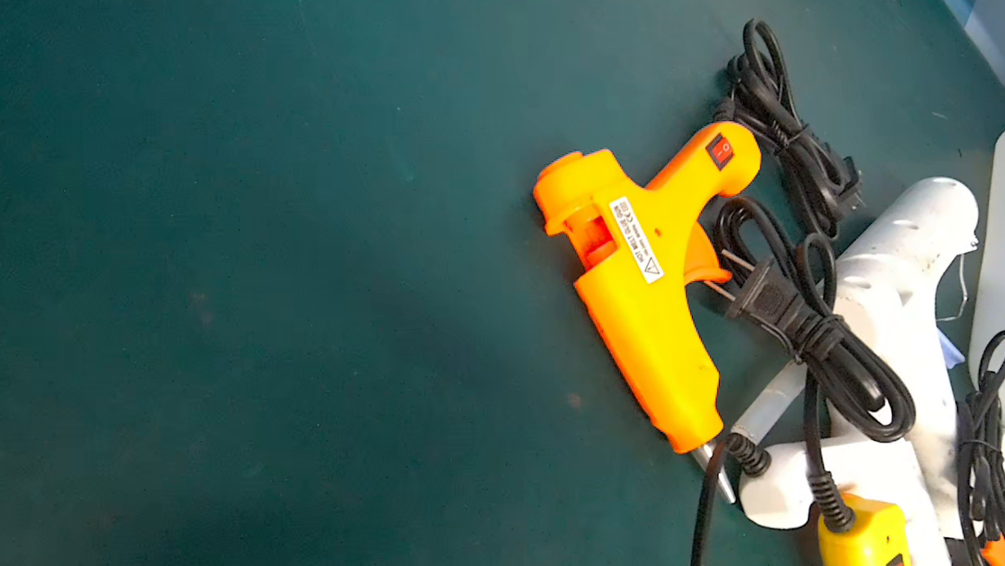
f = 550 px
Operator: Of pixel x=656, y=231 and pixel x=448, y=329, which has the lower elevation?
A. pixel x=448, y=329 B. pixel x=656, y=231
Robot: A
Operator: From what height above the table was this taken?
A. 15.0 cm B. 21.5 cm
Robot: A
